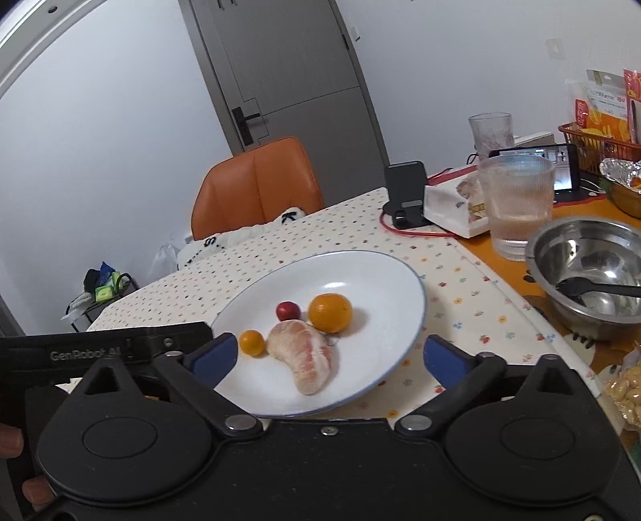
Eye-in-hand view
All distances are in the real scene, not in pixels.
What's the spatial distance between pixel (167, 114) and pixel (467, 376)?
1914 mm.
Which is farther from the spot the photo was taken from, pixel (467, 376) or pixel (385, 256)?
Pixel (385, 256).
How far away from the viewer does pixel (167, 114) sit?
1419 mm.
Need to know if pixel (428, 412) is further from the camera than pixel (380, 360). (yes/no)
No.
Depth comparison between pixel (335, 309) and pixel (402, 70): which is farther?
Pixel (402, 70).
